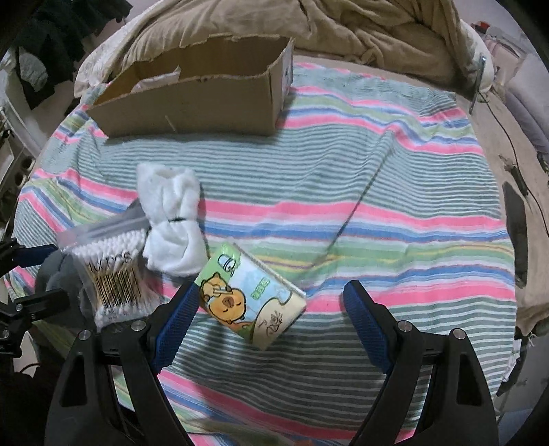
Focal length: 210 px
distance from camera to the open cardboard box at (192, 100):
0.153 meters.
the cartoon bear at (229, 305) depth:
0.118 meters.
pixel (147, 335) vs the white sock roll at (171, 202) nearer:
Pixel (147, 335).
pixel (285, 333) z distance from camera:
0.126 meters.
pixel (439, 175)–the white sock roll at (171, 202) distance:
0.252 meters.
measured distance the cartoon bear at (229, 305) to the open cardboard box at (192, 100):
0.167 meters.
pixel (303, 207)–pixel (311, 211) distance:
0.007 meters.
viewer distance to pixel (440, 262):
0.110 meters.
